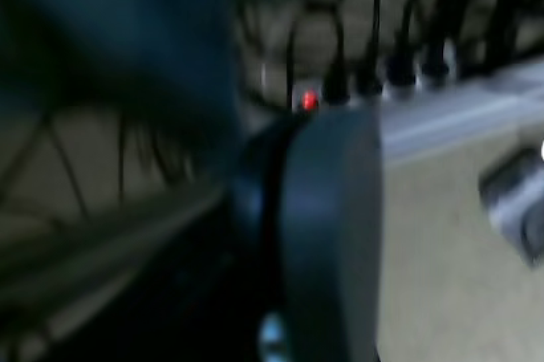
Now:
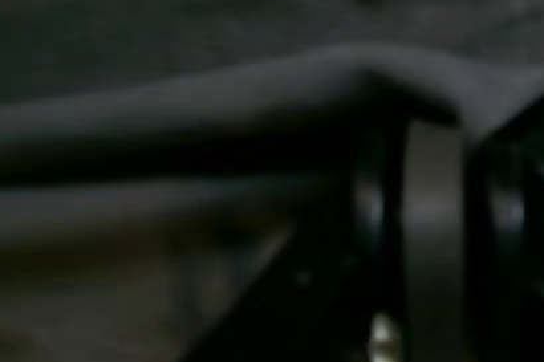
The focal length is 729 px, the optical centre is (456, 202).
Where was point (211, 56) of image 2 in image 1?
out of view
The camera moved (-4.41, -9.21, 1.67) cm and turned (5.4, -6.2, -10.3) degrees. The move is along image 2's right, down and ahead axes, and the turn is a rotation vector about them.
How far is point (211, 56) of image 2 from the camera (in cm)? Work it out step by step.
Match in image 1: out of view, so can't triangulate
Estimated depth ≈ 15.2 cm
